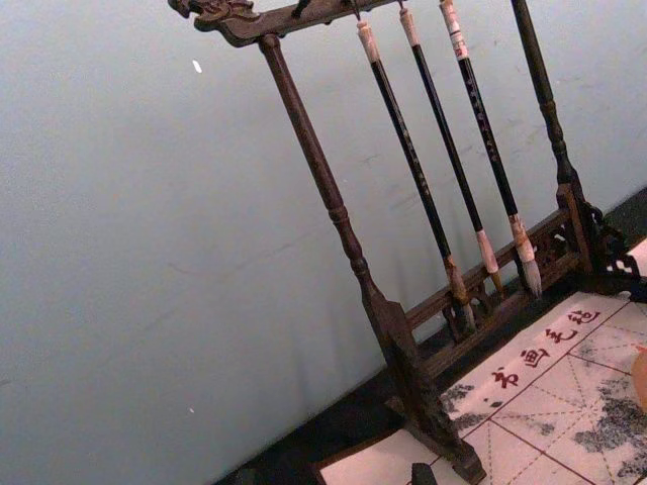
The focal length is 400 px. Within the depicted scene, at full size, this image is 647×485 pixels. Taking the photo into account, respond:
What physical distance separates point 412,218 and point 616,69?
36.0 cm

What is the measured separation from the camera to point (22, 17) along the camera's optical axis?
0.290m

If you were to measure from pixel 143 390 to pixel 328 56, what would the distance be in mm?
355

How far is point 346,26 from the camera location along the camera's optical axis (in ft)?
1.247

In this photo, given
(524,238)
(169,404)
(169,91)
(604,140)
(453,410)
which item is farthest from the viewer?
(604,140)

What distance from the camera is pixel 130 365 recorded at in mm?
353

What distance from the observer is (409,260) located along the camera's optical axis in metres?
0.444

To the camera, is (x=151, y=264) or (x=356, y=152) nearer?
(x=151, y=264)

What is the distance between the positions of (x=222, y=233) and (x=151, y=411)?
17.7 centimetres

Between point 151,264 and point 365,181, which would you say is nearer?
point 151,264

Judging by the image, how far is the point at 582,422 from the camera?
21.9 centimetres

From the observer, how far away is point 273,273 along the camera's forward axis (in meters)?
0.388

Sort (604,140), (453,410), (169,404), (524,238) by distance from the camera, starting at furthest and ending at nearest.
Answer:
(604,140) → (169,404) → (524,238) → (453,410)

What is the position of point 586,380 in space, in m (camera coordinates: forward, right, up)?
(0.240, 0.159, -0.087)

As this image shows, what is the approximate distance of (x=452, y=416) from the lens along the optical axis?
0.864 ft

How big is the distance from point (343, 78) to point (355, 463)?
0.330 metres

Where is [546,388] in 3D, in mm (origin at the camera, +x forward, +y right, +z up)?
(248, 139, -96)

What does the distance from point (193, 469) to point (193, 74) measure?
37.0cm

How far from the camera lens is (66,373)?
1.096 ft

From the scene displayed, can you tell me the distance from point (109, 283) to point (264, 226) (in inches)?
5.56

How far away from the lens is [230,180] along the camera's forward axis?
36.1 centimetres

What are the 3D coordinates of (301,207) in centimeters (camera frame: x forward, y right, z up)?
(39.0, -2.3, 2.8)

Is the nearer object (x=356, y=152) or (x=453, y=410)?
(x=453, y=410)
